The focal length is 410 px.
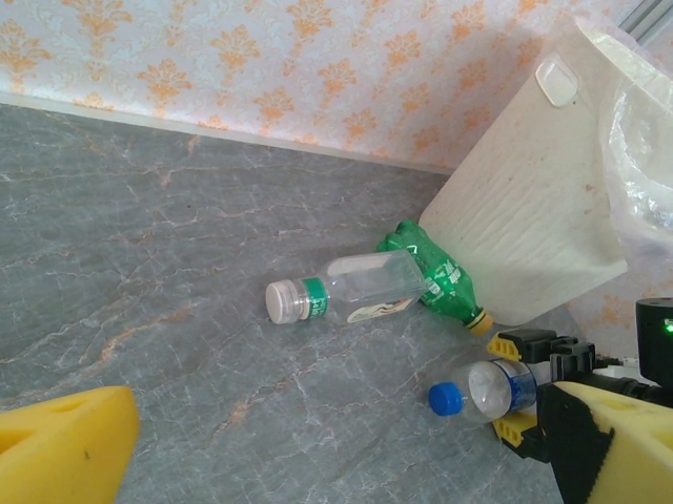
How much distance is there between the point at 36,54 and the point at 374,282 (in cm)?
42.1

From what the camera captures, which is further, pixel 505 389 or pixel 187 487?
pixel 505 389

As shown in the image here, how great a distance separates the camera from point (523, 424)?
409 mm

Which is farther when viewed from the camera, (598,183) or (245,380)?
(598,183)

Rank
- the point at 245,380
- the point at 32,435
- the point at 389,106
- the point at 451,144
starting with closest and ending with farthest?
the point at 32,435 < the point at 245,380 < the point at 389,106 < the point at 451,144

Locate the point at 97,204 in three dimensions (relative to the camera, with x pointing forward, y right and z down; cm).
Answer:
(39.1, -22.3, -4.6)

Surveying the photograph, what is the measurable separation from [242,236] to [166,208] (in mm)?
82

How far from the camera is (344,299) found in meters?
0.40

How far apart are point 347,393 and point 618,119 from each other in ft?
1.12

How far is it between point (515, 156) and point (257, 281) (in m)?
0.30

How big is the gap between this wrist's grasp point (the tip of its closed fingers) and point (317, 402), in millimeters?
296

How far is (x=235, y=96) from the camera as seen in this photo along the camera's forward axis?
535mm

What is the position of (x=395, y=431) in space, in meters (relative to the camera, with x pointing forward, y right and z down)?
(0.390, 0.061, 0.169)

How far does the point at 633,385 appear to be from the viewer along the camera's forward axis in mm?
331

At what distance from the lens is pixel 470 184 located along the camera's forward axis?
50.2 centimetres

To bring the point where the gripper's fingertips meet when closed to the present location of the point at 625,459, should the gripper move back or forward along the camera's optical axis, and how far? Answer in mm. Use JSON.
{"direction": "back", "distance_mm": 27}

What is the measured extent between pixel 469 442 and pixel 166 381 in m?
0.30

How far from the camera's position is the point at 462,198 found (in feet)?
1.68

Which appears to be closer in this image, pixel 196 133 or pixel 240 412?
pixel 240 412

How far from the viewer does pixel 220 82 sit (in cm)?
51.3

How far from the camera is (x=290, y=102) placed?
0.57 metres

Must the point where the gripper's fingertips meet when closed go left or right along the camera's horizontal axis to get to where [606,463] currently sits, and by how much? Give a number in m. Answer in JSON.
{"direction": "right", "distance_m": 0.046}

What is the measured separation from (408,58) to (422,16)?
0.188 ft

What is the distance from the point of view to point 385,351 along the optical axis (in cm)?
44.2

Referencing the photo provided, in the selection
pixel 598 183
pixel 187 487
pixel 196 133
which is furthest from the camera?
pixel 196 133

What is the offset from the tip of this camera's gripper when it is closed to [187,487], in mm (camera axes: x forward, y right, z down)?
(196, -103, 131)

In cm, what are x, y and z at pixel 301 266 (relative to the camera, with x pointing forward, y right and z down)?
(46.0, -3.3, 1.5)
